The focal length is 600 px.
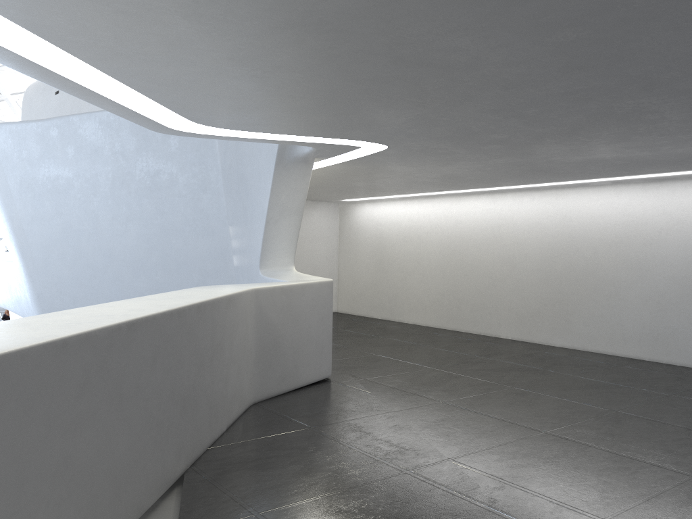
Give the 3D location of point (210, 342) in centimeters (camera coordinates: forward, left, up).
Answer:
(669, 151, -92)

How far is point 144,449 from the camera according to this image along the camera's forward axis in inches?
198

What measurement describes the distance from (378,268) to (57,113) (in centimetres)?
2106

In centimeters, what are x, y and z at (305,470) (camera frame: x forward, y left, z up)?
(611, 42, -215)

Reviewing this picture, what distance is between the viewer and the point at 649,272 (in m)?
12.8

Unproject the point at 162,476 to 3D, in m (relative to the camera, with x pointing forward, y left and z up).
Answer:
(5.43, 1.66, -1.96)

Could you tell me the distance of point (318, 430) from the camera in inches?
292

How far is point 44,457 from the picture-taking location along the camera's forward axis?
11.9 feet

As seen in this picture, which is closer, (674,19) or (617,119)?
(674,19)

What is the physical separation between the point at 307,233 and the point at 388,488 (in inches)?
591

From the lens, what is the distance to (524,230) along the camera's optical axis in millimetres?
15185

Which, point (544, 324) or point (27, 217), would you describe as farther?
point (27, 217)

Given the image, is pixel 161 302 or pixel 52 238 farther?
pixel 52 238

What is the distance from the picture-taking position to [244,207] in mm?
12727

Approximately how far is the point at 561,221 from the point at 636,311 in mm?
2721

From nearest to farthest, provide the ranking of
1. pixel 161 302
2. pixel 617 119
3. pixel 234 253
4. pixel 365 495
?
pixel 365 495, pixel 161 302, pixel 617 119, pixel 234 253

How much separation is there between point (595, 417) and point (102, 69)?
742 centimetres

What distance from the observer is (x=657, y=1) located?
3.91 metres

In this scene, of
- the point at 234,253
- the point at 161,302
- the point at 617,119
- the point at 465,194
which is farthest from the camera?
the point at 465,194

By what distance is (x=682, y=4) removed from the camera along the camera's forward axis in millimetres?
3962

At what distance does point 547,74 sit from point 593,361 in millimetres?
8627

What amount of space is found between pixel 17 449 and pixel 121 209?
13.1 meters

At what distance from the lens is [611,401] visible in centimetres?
918
